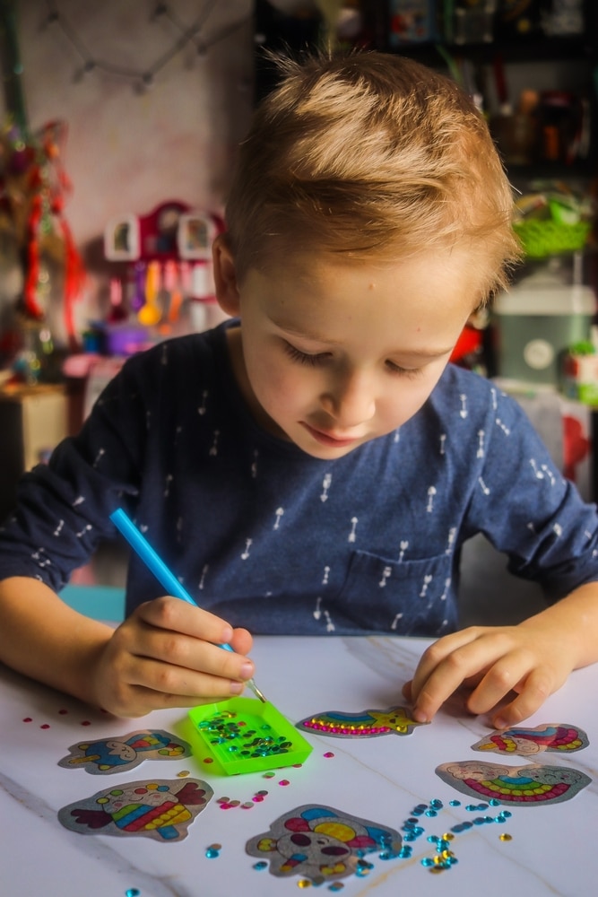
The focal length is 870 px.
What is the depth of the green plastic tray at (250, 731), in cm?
53.8
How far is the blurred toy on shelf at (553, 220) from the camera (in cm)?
217.6
